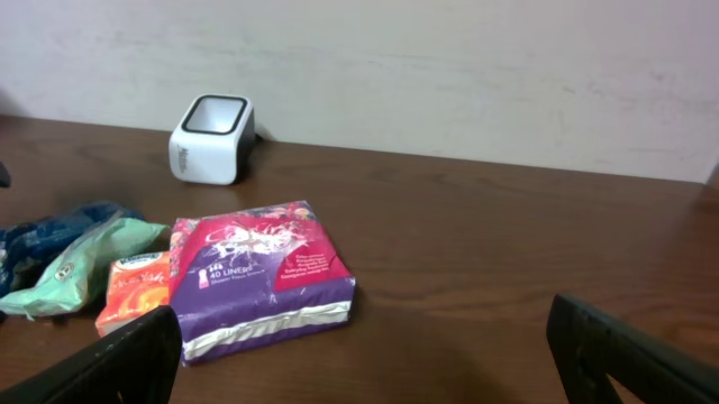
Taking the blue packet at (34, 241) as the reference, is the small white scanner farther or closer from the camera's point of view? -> Farther.
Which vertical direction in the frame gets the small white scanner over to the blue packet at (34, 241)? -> Down.
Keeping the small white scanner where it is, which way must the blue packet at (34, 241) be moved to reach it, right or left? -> Right.
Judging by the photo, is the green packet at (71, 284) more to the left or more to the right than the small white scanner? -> Left.
